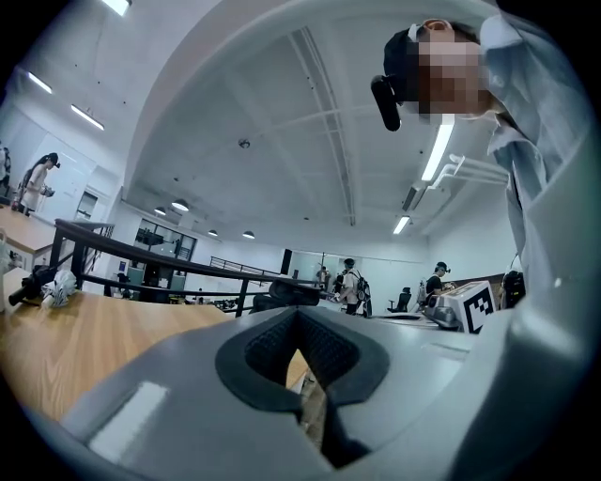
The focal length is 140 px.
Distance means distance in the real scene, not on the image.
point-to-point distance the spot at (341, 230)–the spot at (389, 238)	1.9 m
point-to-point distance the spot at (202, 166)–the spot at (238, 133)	1.9 m
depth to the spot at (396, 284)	4.2 m
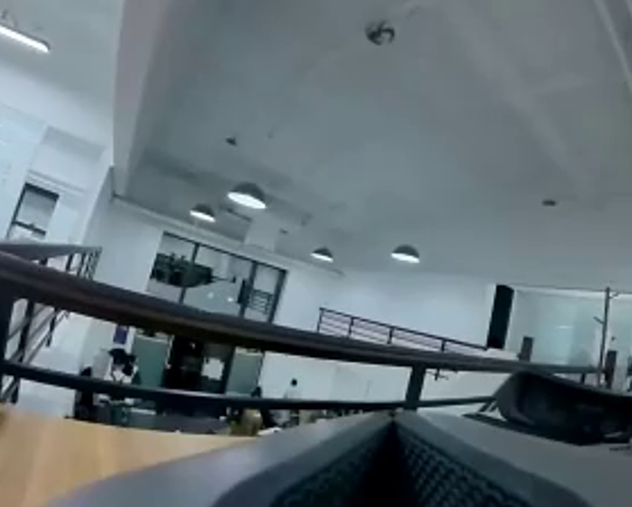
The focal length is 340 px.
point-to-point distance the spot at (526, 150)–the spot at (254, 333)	4.2 m
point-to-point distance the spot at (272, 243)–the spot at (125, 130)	3.7 m
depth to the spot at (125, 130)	3.1 m
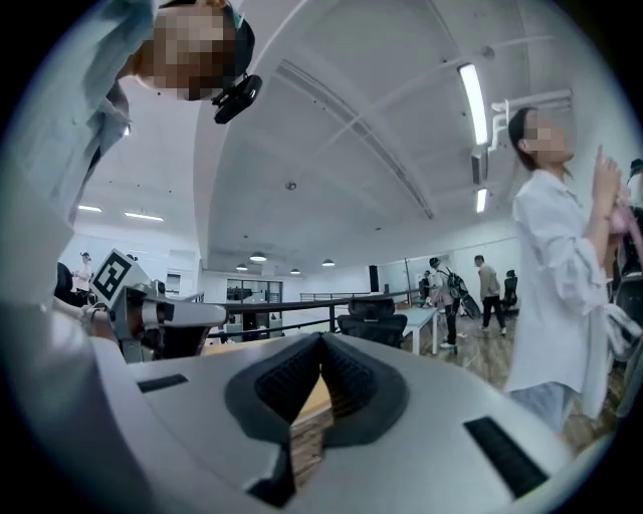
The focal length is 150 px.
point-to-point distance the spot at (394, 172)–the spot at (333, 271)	4.9 m
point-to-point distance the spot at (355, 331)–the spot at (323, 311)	6.3 m
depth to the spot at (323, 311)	7.0 m
